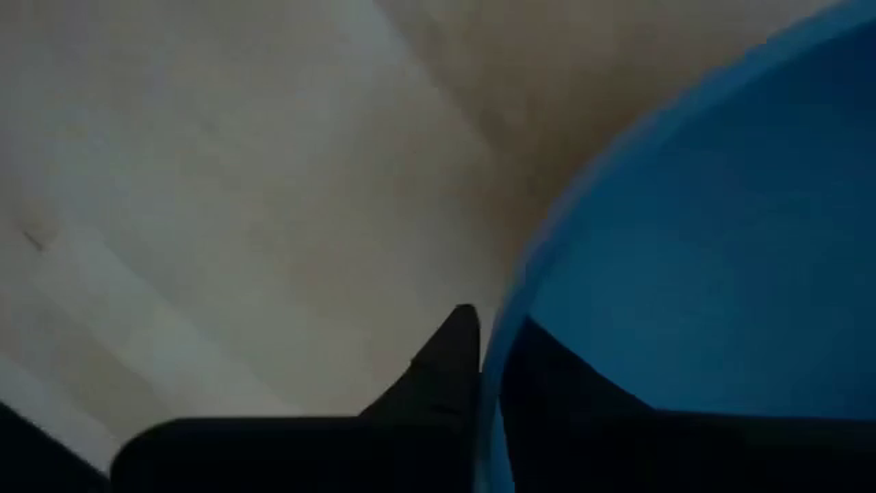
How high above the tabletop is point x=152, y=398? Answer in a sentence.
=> Measured up from the tabletop, point x=152, y=398 is at 0.0 cm.
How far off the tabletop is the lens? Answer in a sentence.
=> The camera is 12.5 cm above the tabletop.
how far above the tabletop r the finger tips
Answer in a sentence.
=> The tool tip's height over the tabletop is 3.4 cm.
